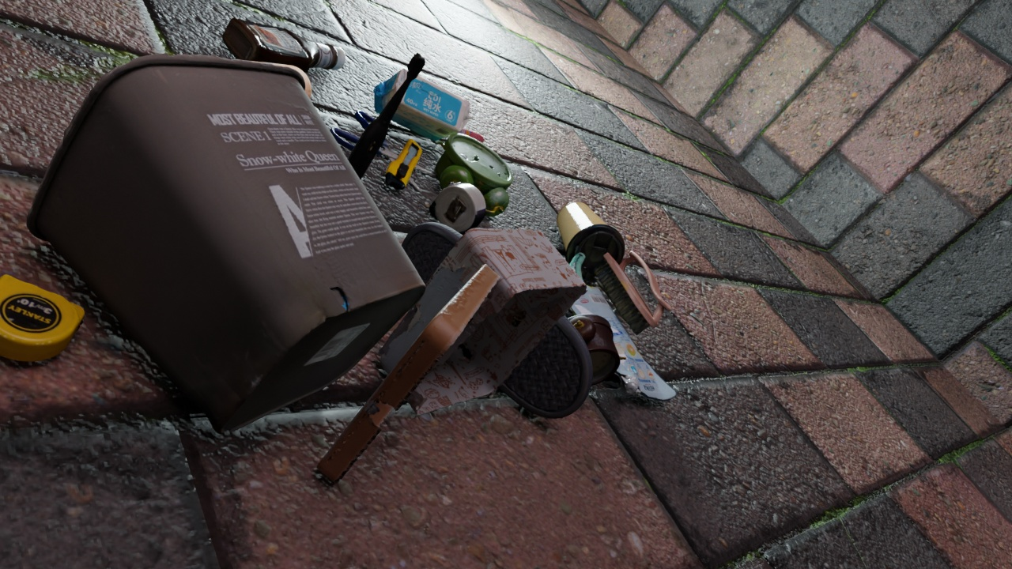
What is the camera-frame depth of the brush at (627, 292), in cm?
103.8
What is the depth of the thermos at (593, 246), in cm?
114.3
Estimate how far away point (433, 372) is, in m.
0.581
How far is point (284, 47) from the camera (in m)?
1.025
